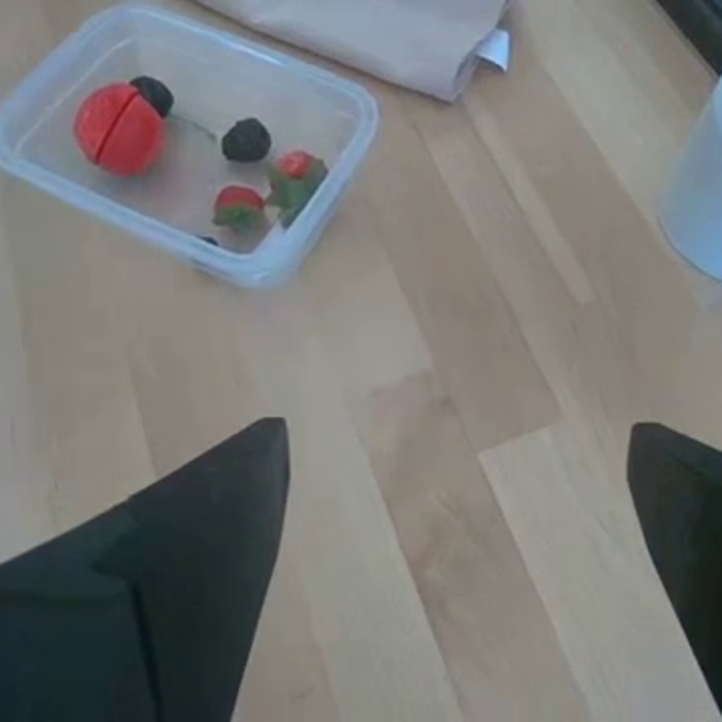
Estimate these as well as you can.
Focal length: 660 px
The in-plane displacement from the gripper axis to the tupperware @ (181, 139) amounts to 14 cm to the left and 4 cm up.
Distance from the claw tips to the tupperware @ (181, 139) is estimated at 33 cm.
